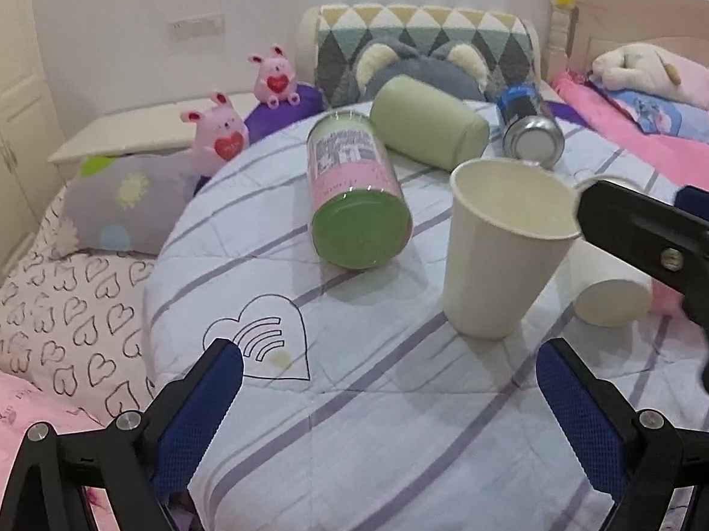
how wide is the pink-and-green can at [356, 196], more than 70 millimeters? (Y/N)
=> N
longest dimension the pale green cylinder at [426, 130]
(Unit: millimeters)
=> Best guess, 118 millimeters.
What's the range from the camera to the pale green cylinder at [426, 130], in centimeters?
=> About 33.5 centimeters.
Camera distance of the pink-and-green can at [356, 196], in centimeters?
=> The depth is 21.6 centimeters.
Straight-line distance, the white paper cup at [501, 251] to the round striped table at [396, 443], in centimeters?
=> Somewhere around 10.4 centimeters.
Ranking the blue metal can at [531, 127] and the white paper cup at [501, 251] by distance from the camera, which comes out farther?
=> I'd go with the blue metal can.
